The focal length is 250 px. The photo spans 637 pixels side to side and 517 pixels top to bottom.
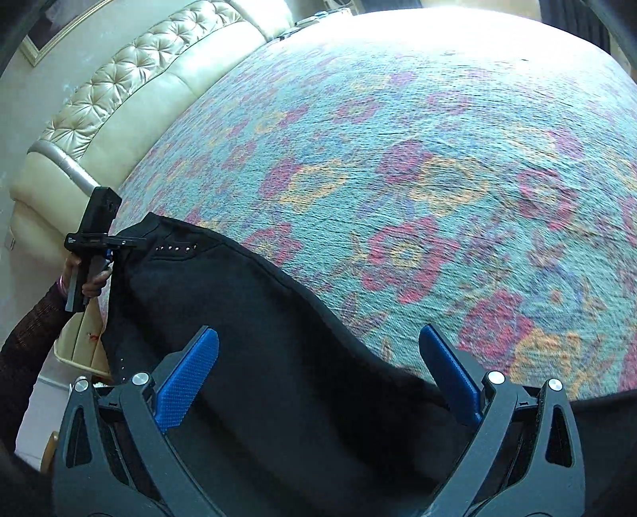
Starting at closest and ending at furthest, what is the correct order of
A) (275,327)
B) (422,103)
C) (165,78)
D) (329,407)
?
(329,407) → (275,327) → (422,103) → (165,78)

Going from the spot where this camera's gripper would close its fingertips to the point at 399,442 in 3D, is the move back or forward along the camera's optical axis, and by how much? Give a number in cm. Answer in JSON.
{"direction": "back", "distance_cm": 3.2}

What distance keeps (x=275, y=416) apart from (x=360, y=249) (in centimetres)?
12.6

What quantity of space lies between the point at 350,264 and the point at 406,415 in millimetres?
105

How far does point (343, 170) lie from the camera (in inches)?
8.35

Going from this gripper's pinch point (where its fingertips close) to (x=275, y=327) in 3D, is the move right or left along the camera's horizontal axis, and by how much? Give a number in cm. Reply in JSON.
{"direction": "left", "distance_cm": 2.9}

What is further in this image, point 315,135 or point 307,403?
point 315,135

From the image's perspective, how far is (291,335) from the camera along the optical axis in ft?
0.504

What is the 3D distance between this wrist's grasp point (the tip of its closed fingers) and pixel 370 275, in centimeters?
5.0

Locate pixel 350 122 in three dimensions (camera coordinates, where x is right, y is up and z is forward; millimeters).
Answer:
(37, 149, 242)

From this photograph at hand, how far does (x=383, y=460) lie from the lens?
95 millimetres

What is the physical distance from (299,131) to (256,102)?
225 mm

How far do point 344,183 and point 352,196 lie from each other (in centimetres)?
1.9

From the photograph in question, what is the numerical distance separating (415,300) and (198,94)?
1.290 metres

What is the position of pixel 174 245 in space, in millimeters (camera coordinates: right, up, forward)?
(-174, 13, 261)

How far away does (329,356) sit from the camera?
13.8cm

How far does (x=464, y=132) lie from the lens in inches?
6.80

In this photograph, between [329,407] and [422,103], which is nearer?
[329,407]

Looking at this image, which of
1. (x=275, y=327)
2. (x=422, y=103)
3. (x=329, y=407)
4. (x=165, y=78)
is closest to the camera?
(x=329, y=407)

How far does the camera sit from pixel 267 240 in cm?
21.2

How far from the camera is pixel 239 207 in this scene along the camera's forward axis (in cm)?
25.4

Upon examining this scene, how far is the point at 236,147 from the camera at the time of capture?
334 mm

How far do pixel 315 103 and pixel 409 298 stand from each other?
295mm

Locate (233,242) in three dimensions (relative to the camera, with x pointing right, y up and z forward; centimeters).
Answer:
(-7.9, 1.3, 22.2)

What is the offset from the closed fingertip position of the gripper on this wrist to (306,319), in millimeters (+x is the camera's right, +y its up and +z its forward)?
(-8, -5, 26)

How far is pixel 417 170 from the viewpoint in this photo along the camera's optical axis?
0.585 feet
